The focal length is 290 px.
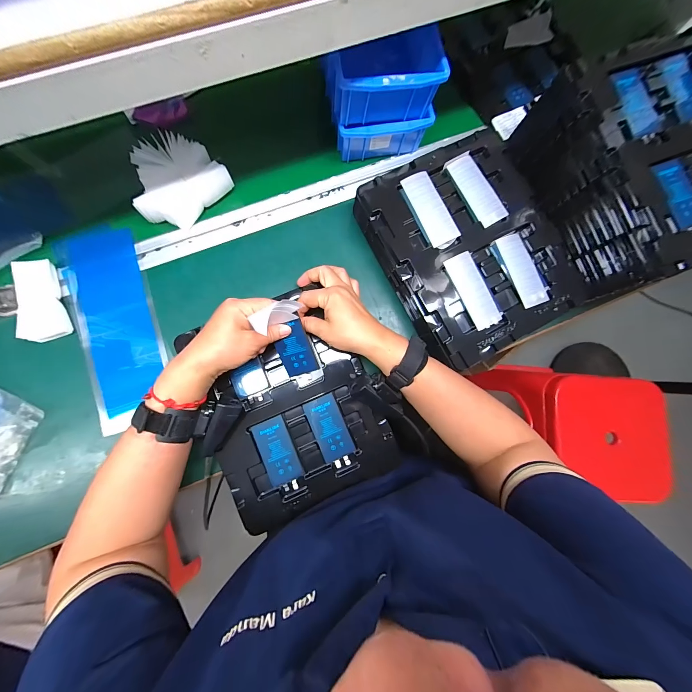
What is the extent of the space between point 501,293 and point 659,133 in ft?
0.83

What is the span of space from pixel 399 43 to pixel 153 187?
14.86 inches

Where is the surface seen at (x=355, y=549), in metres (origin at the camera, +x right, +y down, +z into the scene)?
(0.008, 0.167, 0.240)

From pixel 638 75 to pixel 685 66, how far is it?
68 millimetres

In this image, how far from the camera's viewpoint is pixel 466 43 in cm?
47.7

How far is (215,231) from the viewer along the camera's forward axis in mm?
427

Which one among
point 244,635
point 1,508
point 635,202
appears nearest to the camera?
point 244,635

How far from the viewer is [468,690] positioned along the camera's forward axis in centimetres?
6.2

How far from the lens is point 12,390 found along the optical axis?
1.230 feet

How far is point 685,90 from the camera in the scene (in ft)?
1.16

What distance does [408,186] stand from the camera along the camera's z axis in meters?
0.39

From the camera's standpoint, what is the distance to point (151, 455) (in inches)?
11.55

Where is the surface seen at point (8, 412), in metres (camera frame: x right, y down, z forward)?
(-0.420, 0.083, 0.365)

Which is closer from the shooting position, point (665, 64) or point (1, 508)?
point (665, 64)

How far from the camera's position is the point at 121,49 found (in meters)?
0.21

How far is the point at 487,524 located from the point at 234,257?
0.43 metres

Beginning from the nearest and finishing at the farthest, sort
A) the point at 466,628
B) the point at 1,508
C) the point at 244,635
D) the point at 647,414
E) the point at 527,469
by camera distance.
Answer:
1. the point at 466,628
2. the point at 244,635
3. the point at 527,469
4. the point at 1,508
5. the point at 647,414

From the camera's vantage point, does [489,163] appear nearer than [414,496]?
No

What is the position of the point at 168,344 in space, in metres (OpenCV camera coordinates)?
(-0.240, -0.002, 0.396)

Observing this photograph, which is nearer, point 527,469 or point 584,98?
point 527,469

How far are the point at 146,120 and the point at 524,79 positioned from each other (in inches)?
23.43

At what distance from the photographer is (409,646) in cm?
6.6

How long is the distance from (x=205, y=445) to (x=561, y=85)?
604 millimetres
